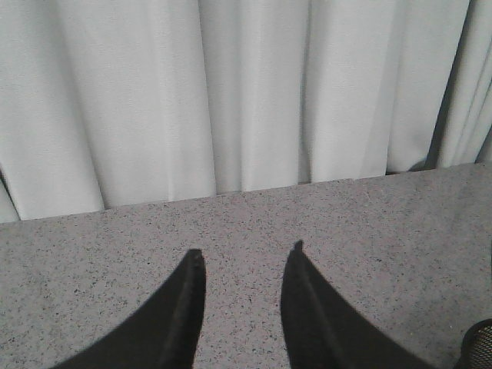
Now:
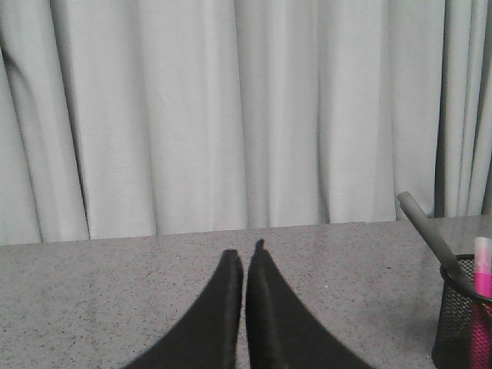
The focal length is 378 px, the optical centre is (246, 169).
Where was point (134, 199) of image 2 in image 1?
[67, 172]
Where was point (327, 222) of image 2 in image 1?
[308, 181]
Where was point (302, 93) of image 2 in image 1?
[289, 27]
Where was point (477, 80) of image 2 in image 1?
out of view
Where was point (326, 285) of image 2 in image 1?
hidden
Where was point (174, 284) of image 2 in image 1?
[124, 300]
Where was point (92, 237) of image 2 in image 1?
[22, 218]
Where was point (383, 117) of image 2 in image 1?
[392, 60]
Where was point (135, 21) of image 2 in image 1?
out of view
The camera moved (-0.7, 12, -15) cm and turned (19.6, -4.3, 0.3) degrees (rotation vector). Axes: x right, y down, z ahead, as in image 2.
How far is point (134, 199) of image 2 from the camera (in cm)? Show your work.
Match in image 1: (67, 172)
Lens distortion: small
Corrected for the turn = (67, 172) rotated by (-19.6, 4.3, -0.3) degrees = (91, 306)
Parallax in y = 306 - 199 = 107 px
Pixels from centre = 306 - 169 = 137 px
Depth = (focal length * move down - pixels from centre * move ahead) / parallax = (378 * 12 - 137 * (-15)) / 107 = (4536 - (-2055)) / 107 = 6591 / 107 = 61.6 cm
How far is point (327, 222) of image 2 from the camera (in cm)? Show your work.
Match in image 1: (308, 181)
Lens distortion: small
Corrected for the turn = (308, 181) rotated by (-19.6, 4.3, -0.3) degrees = (344, 318)
Parallax in y = 318 - 222 = 96 px
Pixels from centre = 318 - 169 = 149 px
Depth = (focal length * move down - pixels from centre * move ahead) / parallax = (378 * 12 - 149 * (-15)) / 96 = (4536 - (-2235)) / 96 = 6771 / 96 = 70.5 cm
